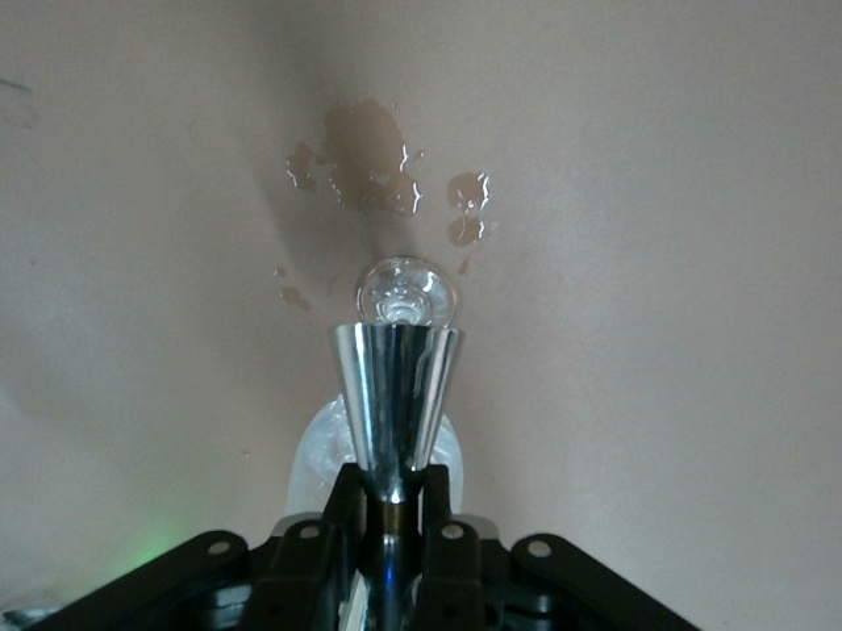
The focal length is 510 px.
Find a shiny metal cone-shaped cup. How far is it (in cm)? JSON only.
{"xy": [392, 364], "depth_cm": 13.8}
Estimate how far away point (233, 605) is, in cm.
10.7
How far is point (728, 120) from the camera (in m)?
0.27
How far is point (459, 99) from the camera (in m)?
0.27
